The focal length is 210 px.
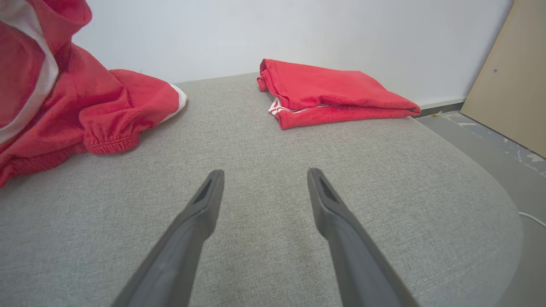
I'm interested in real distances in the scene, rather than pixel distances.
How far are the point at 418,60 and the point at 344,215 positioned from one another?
0.93 meters

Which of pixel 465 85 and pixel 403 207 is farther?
pixel 465 85

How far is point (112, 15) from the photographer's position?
469mm

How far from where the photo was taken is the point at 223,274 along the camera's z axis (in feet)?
0.48

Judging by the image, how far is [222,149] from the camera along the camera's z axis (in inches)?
9.59

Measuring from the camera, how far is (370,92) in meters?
0.30

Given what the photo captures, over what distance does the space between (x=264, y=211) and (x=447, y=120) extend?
1119mm

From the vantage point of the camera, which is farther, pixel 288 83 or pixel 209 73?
pixel 209 73

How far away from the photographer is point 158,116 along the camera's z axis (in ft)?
0.86

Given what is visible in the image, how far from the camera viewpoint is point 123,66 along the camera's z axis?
0.53 meters

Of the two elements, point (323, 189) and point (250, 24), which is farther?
point (250, 24)

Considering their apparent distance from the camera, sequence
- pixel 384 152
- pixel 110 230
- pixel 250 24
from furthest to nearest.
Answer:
pixel 250 24 > pixel 384 152 > pixel 110 230

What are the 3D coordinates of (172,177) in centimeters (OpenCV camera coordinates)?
(-10.5, 0.8, 21.5)

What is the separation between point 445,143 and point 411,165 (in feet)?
0.26

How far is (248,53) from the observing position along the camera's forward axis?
598 mm

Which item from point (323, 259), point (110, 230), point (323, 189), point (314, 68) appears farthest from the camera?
point (314, 68)

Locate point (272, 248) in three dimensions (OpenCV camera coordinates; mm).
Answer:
(-1, 61, 162)

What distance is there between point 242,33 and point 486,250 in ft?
2.13

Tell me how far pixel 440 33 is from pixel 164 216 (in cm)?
99.5

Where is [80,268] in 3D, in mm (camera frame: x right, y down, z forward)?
(-149, 76, 154)

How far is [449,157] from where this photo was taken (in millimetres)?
242

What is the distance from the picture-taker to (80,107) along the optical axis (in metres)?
0.23

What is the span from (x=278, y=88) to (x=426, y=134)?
213 mm
